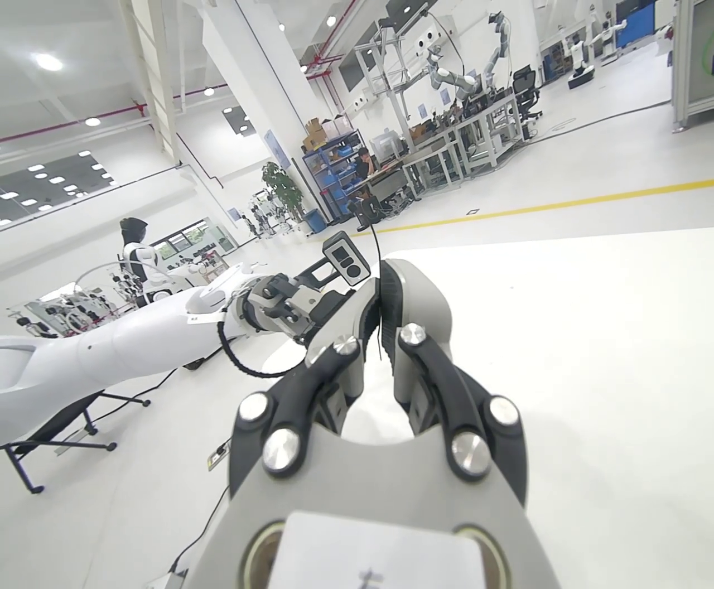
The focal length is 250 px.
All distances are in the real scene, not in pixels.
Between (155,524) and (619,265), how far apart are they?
2124 mm

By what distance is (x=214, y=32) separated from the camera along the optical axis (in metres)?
4.35

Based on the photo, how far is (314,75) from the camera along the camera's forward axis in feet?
22.54

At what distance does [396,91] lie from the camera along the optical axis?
4.08m

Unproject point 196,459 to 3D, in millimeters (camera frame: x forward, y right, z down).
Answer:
(1487, -1088, 1101)

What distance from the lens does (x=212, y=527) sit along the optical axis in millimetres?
1074

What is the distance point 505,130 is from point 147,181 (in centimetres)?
803.1

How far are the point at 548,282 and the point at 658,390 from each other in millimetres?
225

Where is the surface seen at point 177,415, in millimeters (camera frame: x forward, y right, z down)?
(2005, -1620, 1125)

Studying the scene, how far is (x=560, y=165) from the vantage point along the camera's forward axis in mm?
2695

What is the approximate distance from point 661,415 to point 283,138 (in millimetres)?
6092

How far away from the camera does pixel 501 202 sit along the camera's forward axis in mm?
2603

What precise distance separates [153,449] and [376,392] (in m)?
2.32

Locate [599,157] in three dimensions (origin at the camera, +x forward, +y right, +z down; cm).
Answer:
(242.8, 216.0, -115.0)

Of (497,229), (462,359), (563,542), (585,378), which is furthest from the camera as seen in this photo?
(497,229)

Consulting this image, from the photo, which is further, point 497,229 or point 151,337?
point 497,229

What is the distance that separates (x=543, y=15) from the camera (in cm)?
552.0

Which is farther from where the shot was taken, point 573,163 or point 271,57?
point 271,57

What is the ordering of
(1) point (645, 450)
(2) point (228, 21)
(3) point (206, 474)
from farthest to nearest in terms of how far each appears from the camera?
(2) point (228, 21)
(3) point (206, 474)
(1) point (645, 450)

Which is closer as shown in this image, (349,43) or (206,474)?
(206,474)

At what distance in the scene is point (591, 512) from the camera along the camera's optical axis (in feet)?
0.69

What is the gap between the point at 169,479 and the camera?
56.81 inches

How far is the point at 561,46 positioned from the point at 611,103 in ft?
11.56
